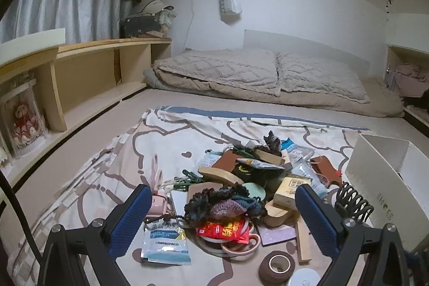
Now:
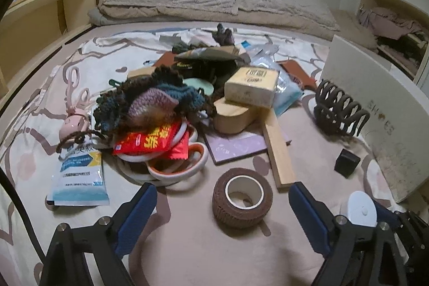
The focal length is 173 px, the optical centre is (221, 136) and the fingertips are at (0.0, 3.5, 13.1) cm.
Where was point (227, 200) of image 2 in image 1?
[269, 268]
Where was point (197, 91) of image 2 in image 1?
[256, 199]
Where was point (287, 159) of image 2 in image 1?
[307, 244]
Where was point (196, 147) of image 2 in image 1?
[253, 237]
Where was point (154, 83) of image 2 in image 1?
[231, 195]
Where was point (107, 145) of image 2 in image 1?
[189, 226]
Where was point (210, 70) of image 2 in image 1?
[263, 175]
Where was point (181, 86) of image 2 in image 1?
[247, 196]
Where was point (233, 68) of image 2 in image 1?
[279, 173]
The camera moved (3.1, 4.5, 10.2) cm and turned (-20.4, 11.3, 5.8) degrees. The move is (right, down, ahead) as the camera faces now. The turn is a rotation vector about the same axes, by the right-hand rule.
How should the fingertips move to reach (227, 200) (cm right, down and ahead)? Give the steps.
Match in image 1: (269, 268)
Lens distortion: too large to triangulate
Depth by eye ≈ 11.6 cm
Right of the camera ≈ 0.4 cm
Down from the camera ≈ 4.5 cm
From the fingertips = (right, down, depth) − fingertips = (0.4, 4.5, 11.6) − (0.0, 3.5, 13.1) = (0.4, 1.0, -1.5) cm
Between the fingers? yes
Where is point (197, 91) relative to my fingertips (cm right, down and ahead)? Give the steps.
Match in image 1: (256, 199)
Lens distortion: too large to triangulate
Depth by eye ≈ 17.3 cm
Right of the camera ≈ -2.5 cm
Down from the camera ≈ -4.7 cm
From the fingertips = (right, down, depth) − fingertips = (-2.5, -4.7, 17.3) − (0.0, 3.5, 13.1) = (-2.5, -8.2, 4.2) cm
Between the fingers? no
